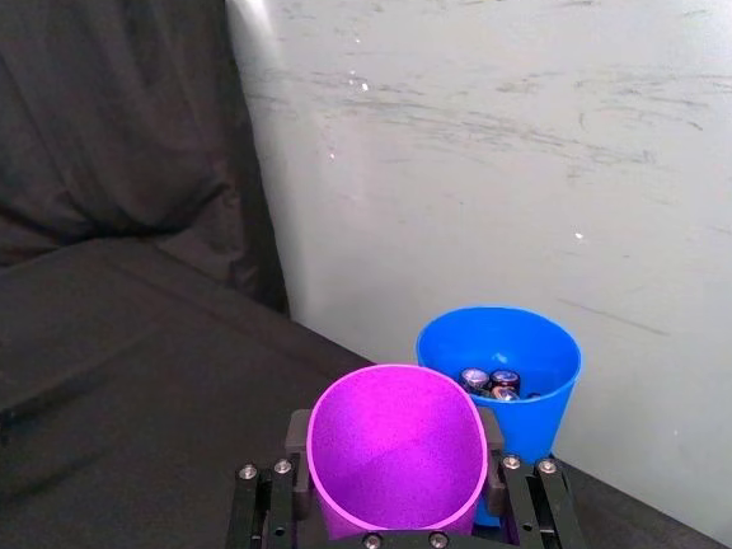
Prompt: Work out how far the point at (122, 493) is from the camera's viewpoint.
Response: 35.9 centimeters

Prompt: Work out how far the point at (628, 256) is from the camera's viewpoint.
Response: 53.2 centimeters

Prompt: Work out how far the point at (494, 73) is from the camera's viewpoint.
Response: 54.8 centimeters

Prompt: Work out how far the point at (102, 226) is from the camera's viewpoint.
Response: 72.3 centimeters

